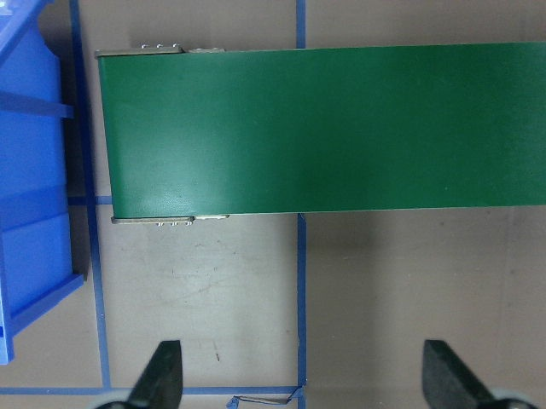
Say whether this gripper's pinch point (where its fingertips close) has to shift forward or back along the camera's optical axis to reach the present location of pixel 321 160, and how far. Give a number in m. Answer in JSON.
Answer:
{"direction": "forward", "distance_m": 0.203}

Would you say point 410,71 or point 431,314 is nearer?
point 410,71

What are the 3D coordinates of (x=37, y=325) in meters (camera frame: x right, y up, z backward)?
(-0.281, -0.144, -0.462)

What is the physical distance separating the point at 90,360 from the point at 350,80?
431mm

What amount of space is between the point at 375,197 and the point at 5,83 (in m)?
0.332

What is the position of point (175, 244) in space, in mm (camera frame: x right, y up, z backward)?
(-115, -46, -446)

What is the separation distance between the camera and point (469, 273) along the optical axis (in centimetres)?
45.0

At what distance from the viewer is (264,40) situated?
0.411 m

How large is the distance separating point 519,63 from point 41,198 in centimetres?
46.0

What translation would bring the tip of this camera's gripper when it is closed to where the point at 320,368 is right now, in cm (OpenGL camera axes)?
(4.0, -13.8, -30.9)

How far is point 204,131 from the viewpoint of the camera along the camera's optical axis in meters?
0.360

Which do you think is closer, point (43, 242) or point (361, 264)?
point (43, 242)

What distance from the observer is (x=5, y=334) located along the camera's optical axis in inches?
12.42

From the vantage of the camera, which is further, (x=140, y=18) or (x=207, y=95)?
(x=140, y=18)

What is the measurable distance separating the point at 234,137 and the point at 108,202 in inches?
6.96

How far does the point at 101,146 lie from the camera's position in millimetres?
429

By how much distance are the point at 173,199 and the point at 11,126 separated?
14.8 cm

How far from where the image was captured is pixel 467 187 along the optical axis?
365 millimetres

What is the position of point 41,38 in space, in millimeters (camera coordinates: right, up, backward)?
(-224, 158, -374)

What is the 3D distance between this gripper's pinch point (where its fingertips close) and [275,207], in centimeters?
21.7

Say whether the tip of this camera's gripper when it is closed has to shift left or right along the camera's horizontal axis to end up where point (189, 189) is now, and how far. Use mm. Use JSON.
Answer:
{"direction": "left", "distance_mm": 93}

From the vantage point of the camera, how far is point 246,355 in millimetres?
467

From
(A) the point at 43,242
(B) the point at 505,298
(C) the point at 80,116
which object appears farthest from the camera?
(B) the point at 505,298

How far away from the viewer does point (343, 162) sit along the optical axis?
0.363 m

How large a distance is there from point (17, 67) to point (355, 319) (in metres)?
0.421

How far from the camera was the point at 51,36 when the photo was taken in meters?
0.411

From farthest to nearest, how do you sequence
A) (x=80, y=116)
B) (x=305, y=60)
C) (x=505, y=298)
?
(x=505, y=298) → (x=80, y=116) → (x=305, y=60)
